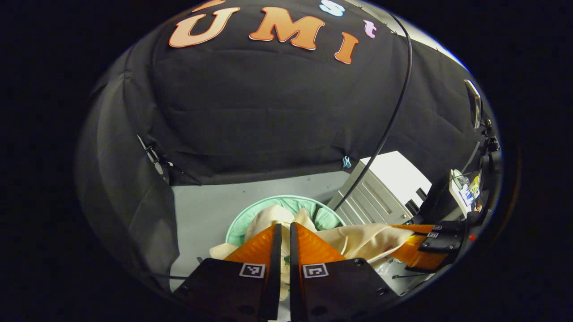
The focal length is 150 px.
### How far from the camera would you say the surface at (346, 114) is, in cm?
Roughly 81.8 cm.

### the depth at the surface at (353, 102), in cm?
It's about 74.3 cm away.

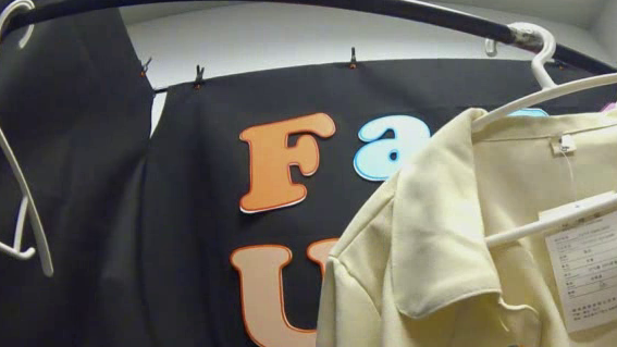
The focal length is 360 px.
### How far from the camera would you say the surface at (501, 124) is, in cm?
Roughly 23.0 cm.

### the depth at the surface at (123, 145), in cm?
It's about 98.9 cm away.

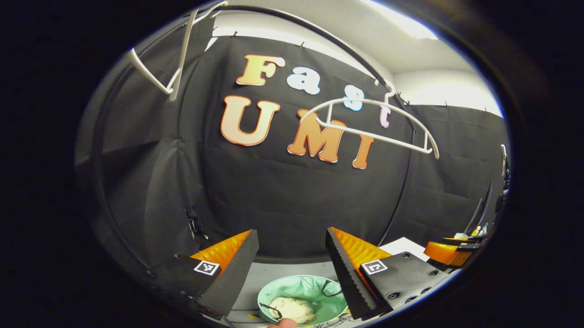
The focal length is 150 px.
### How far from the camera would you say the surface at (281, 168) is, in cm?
Roughly 86.3 cm.

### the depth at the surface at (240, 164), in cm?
It's about 81.7 cm away.

